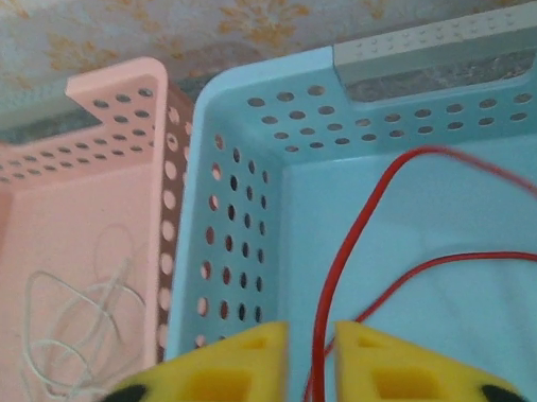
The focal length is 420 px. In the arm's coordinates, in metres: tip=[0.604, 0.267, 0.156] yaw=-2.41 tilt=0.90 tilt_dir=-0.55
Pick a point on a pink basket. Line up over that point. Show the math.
Pink basket: at (70, 204)
Spot straight below the gripper: (398, 348)
Gap right in the image ≈ -0.225 m
Gap up in the image ≈ 0.097 m
Image right, in the arm's axes = (cos(yaw), sin(yaw)) = (cos(-2.41), sin(-2.41)) = (-0.744, -0.668)
Image up, in the arm's axes = (-sin(yaw), cos(yaw)) = (0.668, -0.744)
Move = gap right * image right + gap up * image up = -0.225 * (-0.744, -0.668) + 0.097 * (0.668, -0.744) = (0.232, 0.078) m
Goal = tip + move = (0.604, 0.267) + (0.232, 0.078) = (0.836, 0.345) m
Distance to move = sqrt(0.232^2 + 0.078^2) = 0.245 m
Lined up before the move (within 0.02 m)? 0.245 >= 0.02, so no
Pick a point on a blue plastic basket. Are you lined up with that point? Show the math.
Blue plastic basket: at (290, 155)
Spot straight below the gripper: (398, 348)
Gap right in the image ≈ -0.050 m
Gap up in the image ≈ 0.103 m
Image right, in the arm's axes = (cos(yaw), sin(yaw)) = (cos(-2.41), sin(-2.41)) = (-0.744, -0.668)
Image up, in the arm's axes = (-sin(yaw), cos(yaw)) = (0.668, -0.744)
Move = gap right * image right + gap up * image up = -0.050 * (-0.744, -0.668) + 0.103 * (0.668, -0.744) = (0.106, -0.043) m
Goal = tip + move = (0.604, 0.267) + (0.106, -0.043) = (0.710, 0.224) m
Distance to move = sqrt(0.106^2 + (-0.043)^2) = 0.114 m
Lined up (within 0.02 m)? 0.114 >= 0.02, so no
